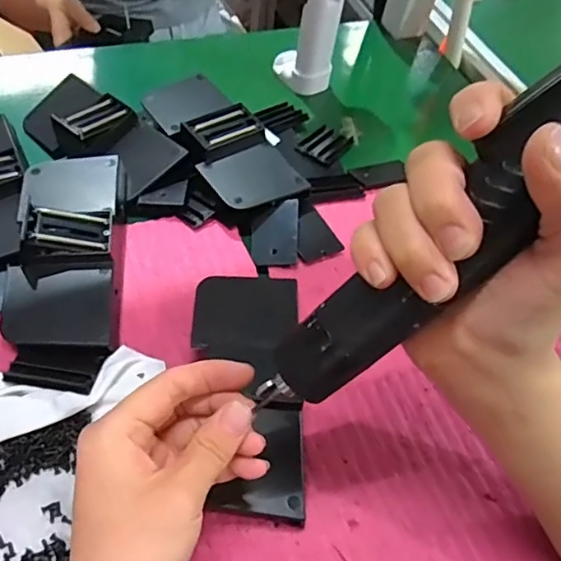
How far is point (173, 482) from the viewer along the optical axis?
0.742 ft

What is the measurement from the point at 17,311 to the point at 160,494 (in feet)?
0.623

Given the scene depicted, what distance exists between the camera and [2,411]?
1.007 feet

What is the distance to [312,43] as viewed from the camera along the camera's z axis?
552 millimetres

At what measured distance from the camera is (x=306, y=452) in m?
0.332

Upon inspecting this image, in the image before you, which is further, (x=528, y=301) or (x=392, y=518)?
(x=392, y=518)

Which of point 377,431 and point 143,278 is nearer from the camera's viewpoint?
point 377,431

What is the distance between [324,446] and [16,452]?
0.184 metres

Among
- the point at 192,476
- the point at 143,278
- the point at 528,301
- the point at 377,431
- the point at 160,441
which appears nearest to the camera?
the point at 528,301

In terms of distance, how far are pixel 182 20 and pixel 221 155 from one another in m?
0.587

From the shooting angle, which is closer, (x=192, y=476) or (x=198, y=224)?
(x=192, y=476)

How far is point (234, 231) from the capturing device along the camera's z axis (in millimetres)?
439

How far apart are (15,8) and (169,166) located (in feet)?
1.897

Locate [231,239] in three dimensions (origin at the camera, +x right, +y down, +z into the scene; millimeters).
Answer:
(-40, -30, 435)

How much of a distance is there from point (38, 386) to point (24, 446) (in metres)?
0.039

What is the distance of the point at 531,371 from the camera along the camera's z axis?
0.224 meters

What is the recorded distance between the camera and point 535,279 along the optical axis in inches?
7.92

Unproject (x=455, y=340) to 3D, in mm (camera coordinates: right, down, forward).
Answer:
(71, 26, 228)

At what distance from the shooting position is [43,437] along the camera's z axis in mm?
307

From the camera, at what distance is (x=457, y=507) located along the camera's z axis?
1.061ft

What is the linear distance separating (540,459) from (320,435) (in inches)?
5.20

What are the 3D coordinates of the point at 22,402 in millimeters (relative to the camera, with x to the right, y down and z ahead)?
(-153, 73, 311)

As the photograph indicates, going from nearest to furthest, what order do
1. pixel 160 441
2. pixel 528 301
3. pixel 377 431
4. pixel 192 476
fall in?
1. pixel 528 301
2. pixel 192 476
3. pixel 160 441
4. pixel 377 431
